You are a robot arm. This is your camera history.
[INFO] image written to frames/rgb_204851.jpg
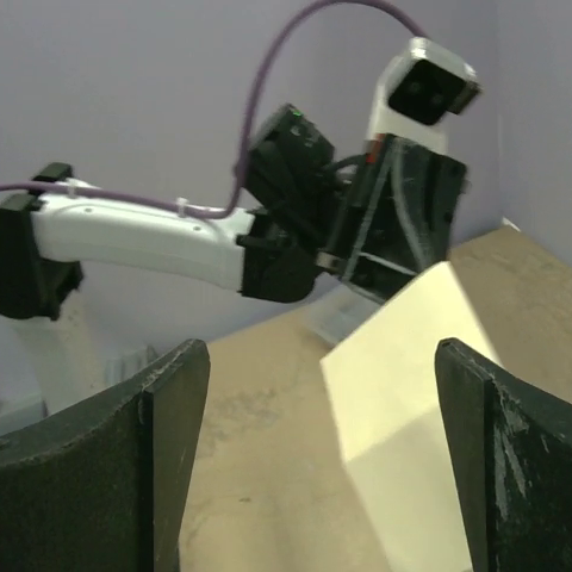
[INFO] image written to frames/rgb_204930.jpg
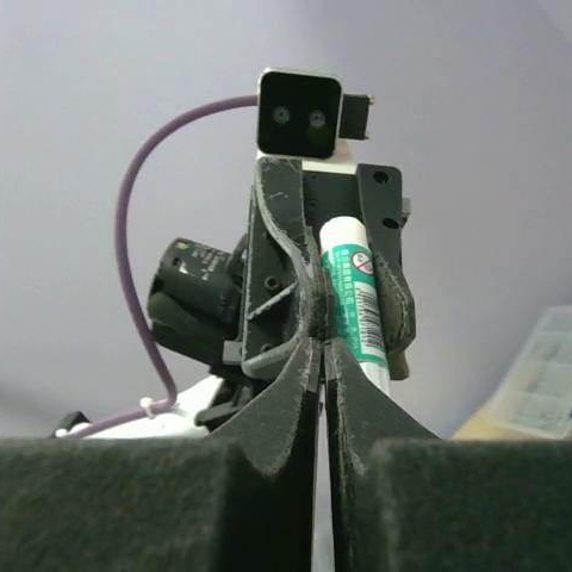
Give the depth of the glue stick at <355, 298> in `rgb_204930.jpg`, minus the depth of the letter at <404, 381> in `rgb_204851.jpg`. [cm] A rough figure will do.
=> -10 cm.
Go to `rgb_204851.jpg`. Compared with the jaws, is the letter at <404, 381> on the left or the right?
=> Right.
